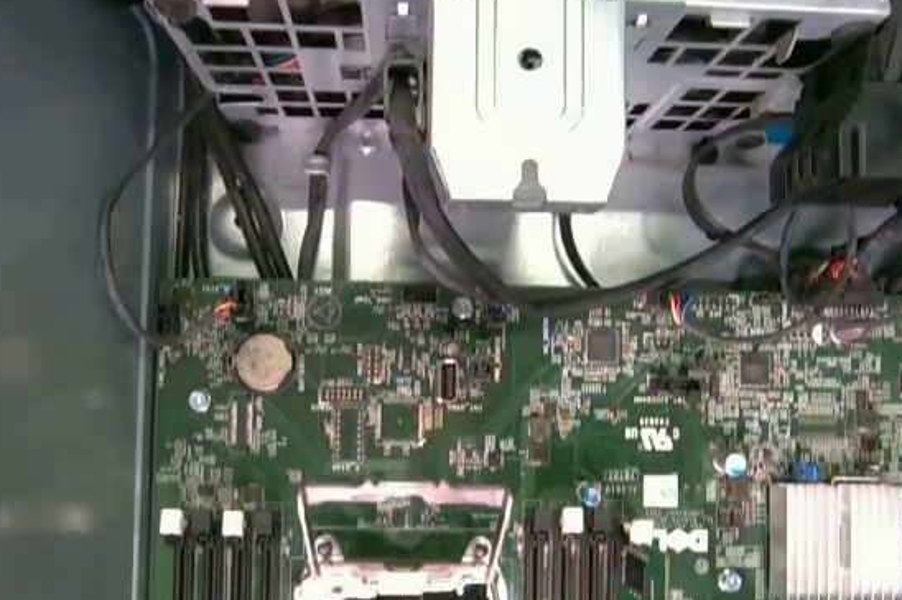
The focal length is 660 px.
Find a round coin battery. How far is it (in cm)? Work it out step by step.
Location: (265, 362)
Opposite edges: (240, 342), (286, 379)
Apparent size = sqrt((286 - 240)^2 + (379 - 342)^2) = 59 px
Real size: about 2.1 cm
Distance = focal length * real size / apparent size = 660 * 2.1 / 59 = 23.5 cm
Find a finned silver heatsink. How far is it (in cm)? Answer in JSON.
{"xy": [835, 544], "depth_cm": 23.3}
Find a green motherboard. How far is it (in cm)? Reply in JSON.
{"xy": [392, 362], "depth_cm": 23.8}
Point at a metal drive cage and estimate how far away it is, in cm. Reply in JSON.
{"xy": [529, 97], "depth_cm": 16.0}
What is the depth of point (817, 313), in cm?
23.9
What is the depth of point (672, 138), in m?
0.256
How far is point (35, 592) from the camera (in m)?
0.162
